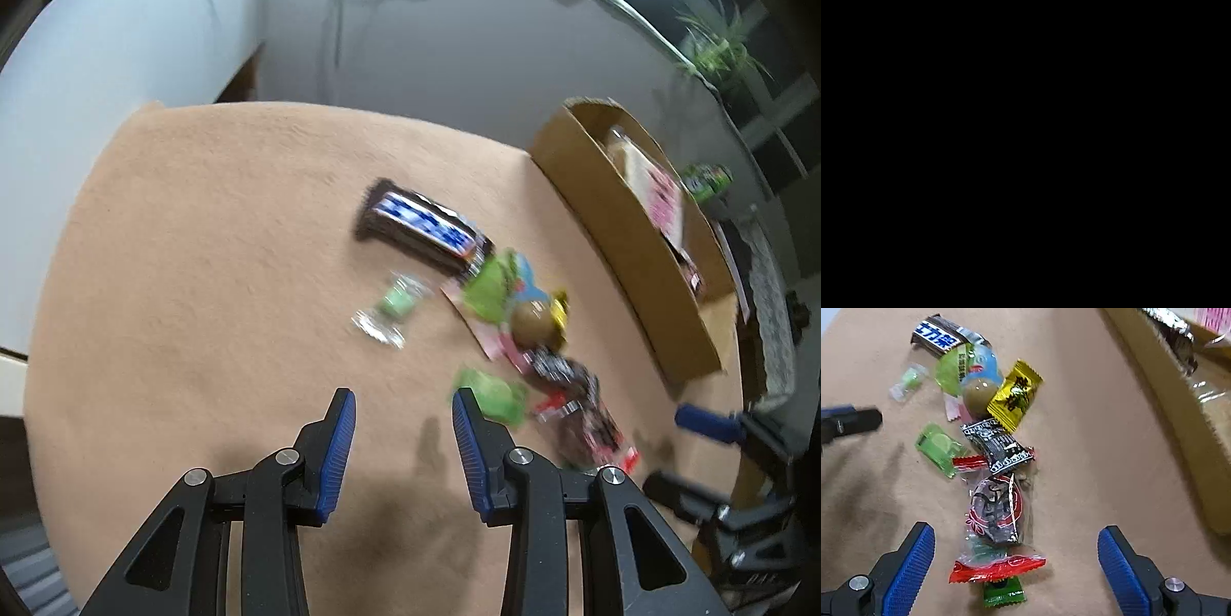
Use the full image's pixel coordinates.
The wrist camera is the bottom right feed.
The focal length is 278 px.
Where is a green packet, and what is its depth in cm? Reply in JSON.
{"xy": [938, 447], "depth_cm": 20.4}
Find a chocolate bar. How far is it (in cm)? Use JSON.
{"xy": [941, 337], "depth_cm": 21.6}
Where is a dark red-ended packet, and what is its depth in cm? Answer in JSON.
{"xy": [996, 513], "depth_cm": 15.3}
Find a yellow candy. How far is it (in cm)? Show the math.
Pixel: (1016, 395)
Edges: (1000, 386), (1029, 405)
Apparent size = √((1029 - 1000)² + (405 - 386)²) = 35 px
Physical size ≈ 2.4 cm
Distance = focal length × physical size / apparent size = 278 × 2.4 / 35 = 19.1 cm
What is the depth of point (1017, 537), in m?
0.154
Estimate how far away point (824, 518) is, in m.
0.215
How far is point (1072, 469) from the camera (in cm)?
17.7
